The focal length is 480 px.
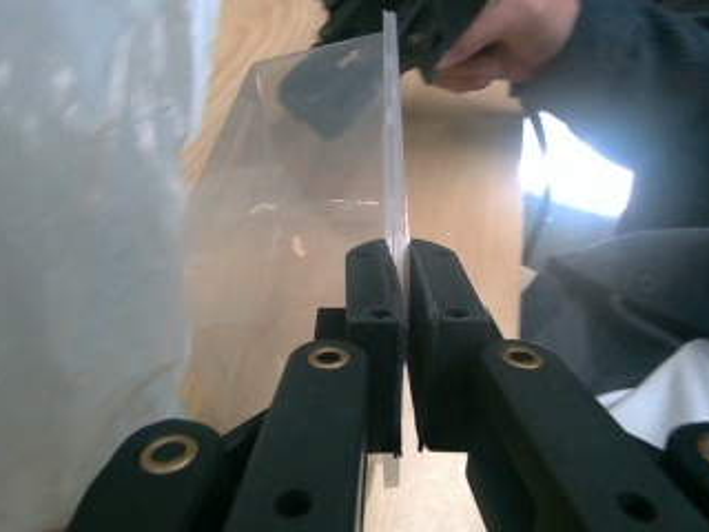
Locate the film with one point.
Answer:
(304, 209)

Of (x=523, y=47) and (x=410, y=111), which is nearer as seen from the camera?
(x=523, y=47)

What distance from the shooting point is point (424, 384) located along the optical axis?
0.268 ft

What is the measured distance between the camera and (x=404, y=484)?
0.642 ft

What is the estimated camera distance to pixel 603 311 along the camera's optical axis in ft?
1.02

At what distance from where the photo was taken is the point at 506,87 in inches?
16.40

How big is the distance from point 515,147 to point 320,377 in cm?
33.7

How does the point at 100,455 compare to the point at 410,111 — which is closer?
the point at 100,455

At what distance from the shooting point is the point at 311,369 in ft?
0.23

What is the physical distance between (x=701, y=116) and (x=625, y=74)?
0.202 feet

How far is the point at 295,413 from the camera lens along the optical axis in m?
0.06

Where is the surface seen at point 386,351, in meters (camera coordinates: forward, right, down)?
(0.080, 0.005, 0.014)

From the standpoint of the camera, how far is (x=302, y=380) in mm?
68

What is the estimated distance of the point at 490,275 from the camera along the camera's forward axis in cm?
27.8

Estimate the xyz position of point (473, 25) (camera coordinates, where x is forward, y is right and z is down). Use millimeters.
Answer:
(264, 65, -132)

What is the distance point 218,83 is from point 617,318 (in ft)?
1.05

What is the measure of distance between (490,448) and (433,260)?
0.133ft
